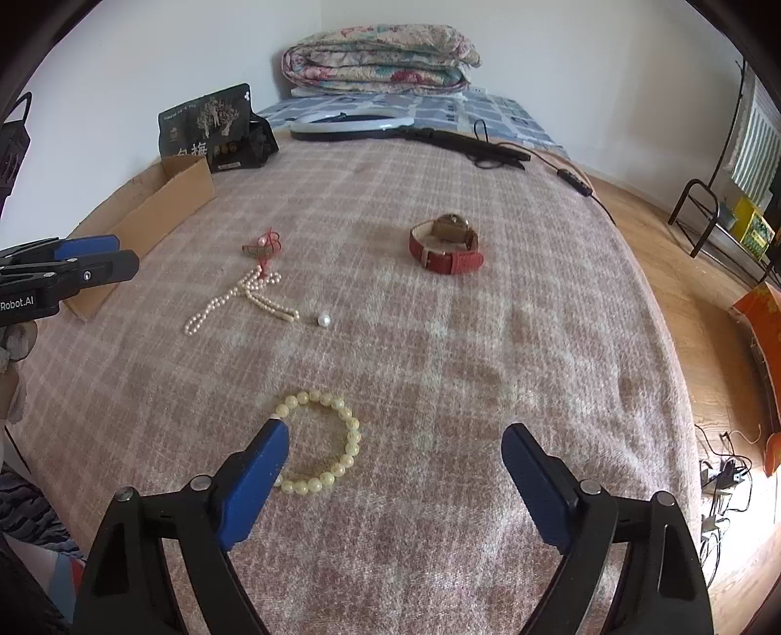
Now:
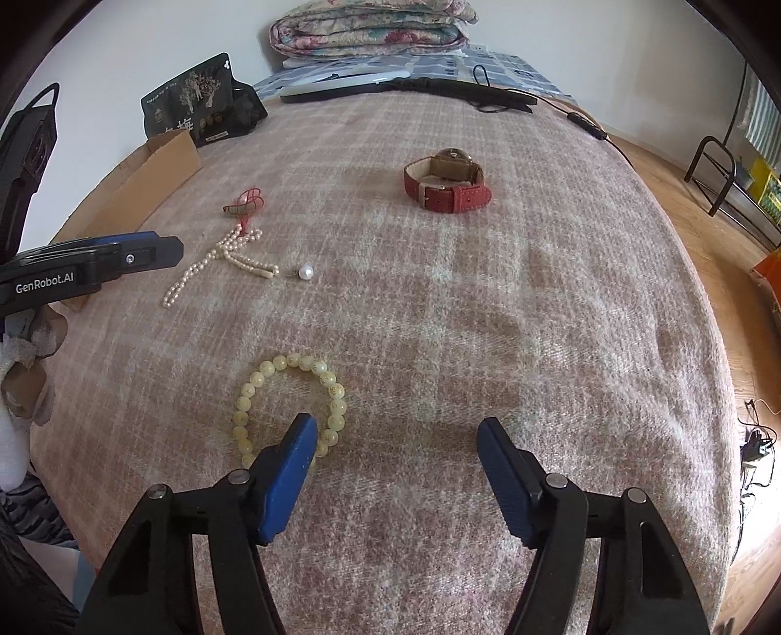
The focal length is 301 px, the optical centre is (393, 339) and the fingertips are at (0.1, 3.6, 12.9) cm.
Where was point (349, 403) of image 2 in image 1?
[363, 433]
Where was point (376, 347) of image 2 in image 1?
[385, 389]
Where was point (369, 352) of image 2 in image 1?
[379, 393]
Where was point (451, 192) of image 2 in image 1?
[450, 257]
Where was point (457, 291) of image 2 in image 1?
[451, 345]
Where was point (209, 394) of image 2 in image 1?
[235, 420]
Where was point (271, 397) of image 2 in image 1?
[294, 426]
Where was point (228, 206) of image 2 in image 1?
[247, 246]
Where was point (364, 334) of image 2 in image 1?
[375, 378]
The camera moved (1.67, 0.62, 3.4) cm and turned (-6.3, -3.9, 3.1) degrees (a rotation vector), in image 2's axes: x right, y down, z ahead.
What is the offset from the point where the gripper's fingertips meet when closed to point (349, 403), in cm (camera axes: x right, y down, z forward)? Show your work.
Match in image 1: (363, 433)
Lens distortion: small
Corrected for the turn = (363, 433) rotated by (6.3, 3.9, -3.1) degrees = (388, 398)
Shift in x = 388 - 349 = 39 px
Pixels from centre = 388 - 393 = -5 px
Depth = (focal length · move right - pixels from centre · move ahead) / shift = (301 · 1.67 - (-5) · 3.4) / 39 = (502.67 - (-17)) / 39 = 519.67 / 39 = 13.3 cm
Right of the camera = (x - centre x) · depth / focal length = (349 - 393) · 13.3 / 301 = -1.9 cm
Down from the camera = (y - centre y) · depth / focal length = (403 - 339) · 13.3 / 301 = 2.8 cm
From the fingertips = (right, down, depth) - fingertips = (-1.9, 2.8, 13.3) - (0.1, 3.6, 12.9) = (-2.0, -0.8, 0.4) cm
Between the fingers? maybe
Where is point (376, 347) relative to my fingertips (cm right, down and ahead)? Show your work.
Match in image 1: (385, 389)
Lens distortion: small
Corrected for the turn = (385, 389) rotated by (6.3, 3.9, -3.1) degrees = (407, 355)
Shift in x = 407 - 376 = 31 px
Pixels from centre = 407 - 393 = 14 px
Depth = (focal length · move right - pixels from centre · move ahead) / shift = (301 · 1.67 - 14 · 3.4) / 31 = (502.67 - 47.6) / 31 = 455.07 / 31 = 14.7 cm
Right of the camera = (x - centre x) · depth / focal length = (376 - 393) · 14.7 / 301 = -0.8 cm
Down from the camera = (y - centre y) · depth / focal length = (347 - 339) · 14.7 / 301 = 0.4 cm
From the fingertips = (right, down, depth) - fingertips = (-0.8, 0.4, 14.7) - (0.1, 3.6, 12.9) = (-0.9, -3.2, 1.8) cm
Between the fingers? no
